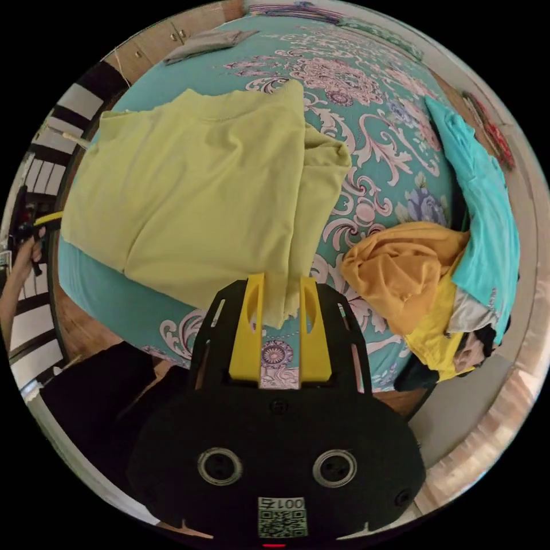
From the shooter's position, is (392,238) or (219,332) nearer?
(219,332)

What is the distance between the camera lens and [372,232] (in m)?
0.188

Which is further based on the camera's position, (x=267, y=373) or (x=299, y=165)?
(x=267, y=373)

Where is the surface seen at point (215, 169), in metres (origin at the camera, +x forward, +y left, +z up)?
(0.154, 0.070, 0.127)

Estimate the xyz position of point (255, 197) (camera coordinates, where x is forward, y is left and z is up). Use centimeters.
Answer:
(16.0, 2.1, 8.9)

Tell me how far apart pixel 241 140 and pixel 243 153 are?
2.4 centimetres

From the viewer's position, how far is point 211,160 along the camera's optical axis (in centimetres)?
15.3

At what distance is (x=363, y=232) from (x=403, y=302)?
10.2cm

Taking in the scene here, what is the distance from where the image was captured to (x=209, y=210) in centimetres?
16.1

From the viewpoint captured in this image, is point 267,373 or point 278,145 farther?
point 267,373

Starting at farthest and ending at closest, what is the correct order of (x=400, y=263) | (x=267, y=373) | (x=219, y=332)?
(x=267, y=373) > (x=400, y=263) > (x=219, y=332)

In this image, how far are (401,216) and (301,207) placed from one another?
164mm

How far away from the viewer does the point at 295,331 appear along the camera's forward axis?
0.638 feet

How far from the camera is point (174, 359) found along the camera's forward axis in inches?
7.91

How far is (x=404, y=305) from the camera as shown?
0.516ft

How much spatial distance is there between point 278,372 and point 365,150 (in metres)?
0.348

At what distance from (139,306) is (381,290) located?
316 millimetres

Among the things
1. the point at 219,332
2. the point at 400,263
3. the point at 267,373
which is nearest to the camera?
the point at 219,332

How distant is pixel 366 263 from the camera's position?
0.163 metres

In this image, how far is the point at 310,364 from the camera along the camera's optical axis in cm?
6.3

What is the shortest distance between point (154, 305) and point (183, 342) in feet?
0.218

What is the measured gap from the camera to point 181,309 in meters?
0.188

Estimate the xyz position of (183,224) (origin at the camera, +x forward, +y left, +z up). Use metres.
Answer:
(0.160, 0.105, 0.063)
